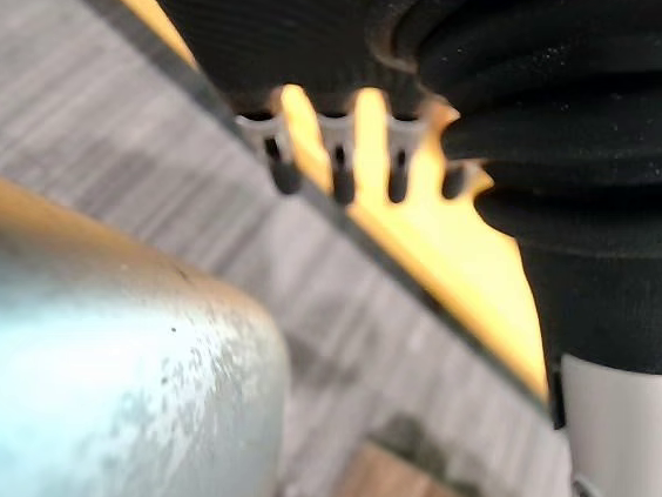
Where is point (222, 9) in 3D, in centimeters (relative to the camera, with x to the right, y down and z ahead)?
(-2.1, -4.6, 7.5)

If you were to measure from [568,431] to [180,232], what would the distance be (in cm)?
53.3

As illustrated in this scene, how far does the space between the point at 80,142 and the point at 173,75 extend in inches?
6.43

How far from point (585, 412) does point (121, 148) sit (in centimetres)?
58.4

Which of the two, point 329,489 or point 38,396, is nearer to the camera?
point 38,396

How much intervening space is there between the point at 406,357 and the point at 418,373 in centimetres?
4.1

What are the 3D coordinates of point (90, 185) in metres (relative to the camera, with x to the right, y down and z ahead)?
(-0.309, -0.080, 0.492)

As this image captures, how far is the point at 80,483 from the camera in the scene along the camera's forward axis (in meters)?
0.06

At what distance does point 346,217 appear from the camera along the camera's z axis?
648mm

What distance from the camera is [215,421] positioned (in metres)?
0.11

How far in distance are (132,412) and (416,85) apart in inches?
3.80

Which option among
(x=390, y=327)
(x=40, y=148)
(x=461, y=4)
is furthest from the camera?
(x=390, y=327)

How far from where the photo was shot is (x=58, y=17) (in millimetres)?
507

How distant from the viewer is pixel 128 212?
0.51 meters

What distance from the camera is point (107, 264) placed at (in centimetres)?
9.2

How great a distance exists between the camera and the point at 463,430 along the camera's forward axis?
2.290 ft

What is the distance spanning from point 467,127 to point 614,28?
0.076 feet

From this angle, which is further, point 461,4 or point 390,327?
point 390,327

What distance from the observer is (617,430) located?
62 mm

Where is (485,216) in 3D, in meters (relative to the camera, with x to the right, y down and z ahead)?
(0.030, -0.006, 0.067)

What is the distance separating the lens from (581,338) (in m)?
0.06

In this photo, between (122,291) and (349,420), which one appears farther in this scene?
(349,420)

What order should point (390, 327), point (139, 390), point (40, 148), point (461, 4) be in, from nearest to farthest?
point (461, 4)
point (139, 390)
point (40, 148)
point (390, 327)
